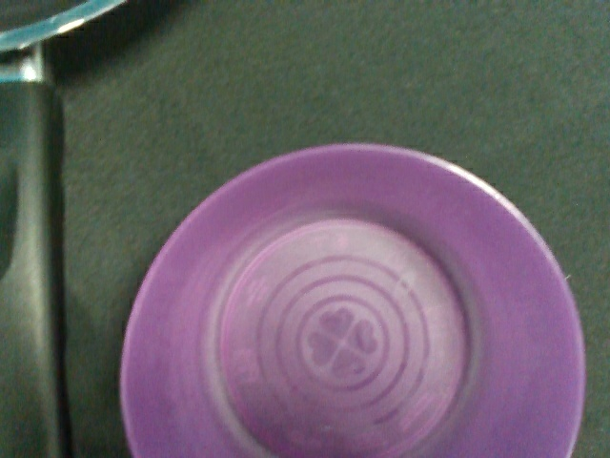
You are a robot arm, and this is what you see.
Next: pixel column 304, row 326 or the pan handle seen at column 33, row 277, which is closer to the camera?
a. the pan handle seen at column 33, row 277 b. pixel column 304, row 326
a.

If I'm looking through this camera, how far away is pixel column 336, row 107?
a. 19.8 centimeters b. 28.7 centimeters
a.

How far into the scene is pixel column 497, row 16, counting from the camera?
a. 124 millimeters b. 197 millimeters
b.

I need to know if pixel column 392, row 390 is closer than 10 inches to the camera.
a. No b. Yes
b.

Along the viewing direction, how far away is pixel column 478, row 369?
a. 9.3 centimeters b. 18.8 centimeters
b.

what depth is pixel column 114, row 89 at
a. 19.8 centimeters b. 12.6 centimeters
a.

